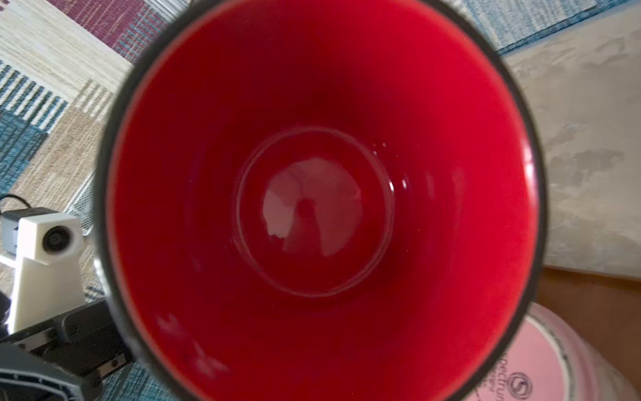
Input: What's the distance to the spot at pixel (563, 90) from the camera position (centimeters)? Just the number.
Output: 36.1
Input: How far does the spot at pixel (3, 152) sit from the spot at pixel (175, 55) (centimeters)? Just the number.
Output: 77.2
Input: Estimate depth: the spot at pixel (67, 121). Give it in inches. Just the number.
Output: 25.3
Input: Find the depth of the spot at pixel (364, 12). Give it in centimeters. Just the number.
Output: 6.8
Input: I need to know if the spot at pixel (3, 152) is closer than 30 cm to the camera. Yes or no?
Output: No
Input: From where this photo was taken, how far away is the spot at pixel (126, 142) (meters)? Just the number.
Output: 0.062
